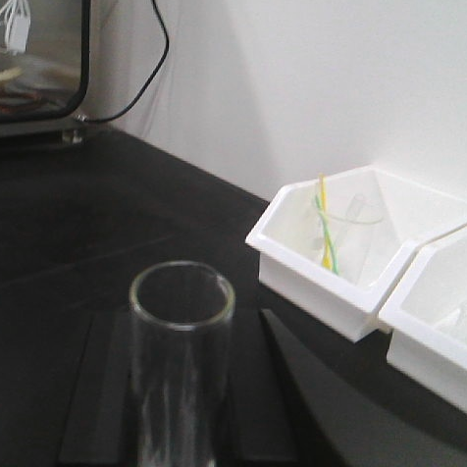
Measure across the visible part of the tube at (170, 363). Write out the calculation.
True size ≈ 1.8 cm
Endpoints: (131, 363), (228, 363)
Size in the image = 228 - 131 = 97 px
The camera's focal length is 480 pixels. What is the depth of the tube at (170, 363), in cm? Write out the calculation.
Depth = focal length · true size / size in the image = 480 · 1.8 / 97 = 8.9 cm
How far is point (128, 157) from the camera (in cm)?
102.4
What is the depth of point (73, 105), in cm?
94.3
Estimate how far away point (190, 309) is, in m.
0.10
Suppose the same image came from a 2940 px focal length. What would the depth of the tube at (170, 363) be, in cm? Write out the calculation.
Depth = focal length · true size / size in the image = 2940 · 1.8 / 97 = 54.6 cm
